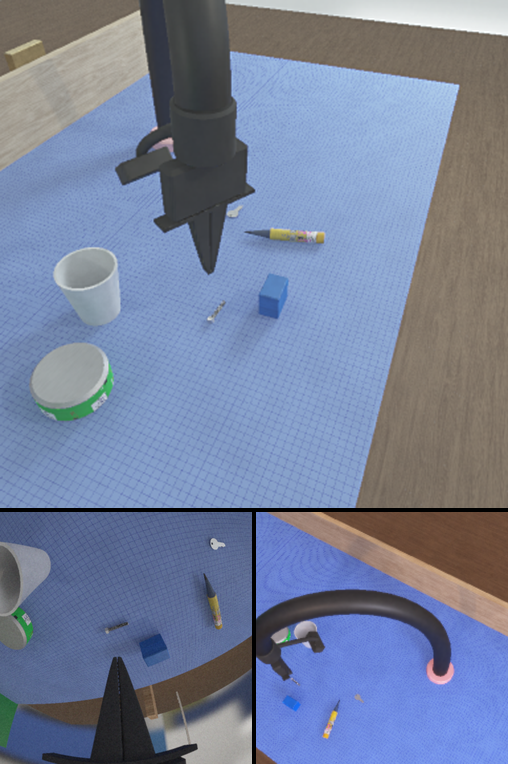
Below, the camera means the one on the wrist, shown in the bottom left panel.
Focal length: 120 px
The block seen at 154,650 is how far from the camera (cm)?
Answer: I'd estimate 19 cm.
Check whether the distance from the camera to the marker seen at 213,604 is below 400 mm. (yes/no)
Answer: Yes
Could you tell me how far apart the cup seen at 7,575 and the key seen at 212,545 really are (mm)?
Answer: Estimated: 293 mm.
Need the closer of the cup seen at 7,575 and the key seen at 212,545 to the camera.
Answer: Going with the cup.
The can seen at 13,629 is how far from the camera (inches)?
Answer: The camera is 5 in from the can seen at 13,629.
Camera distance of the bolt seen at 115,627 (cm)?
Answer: It's 19 cm away.
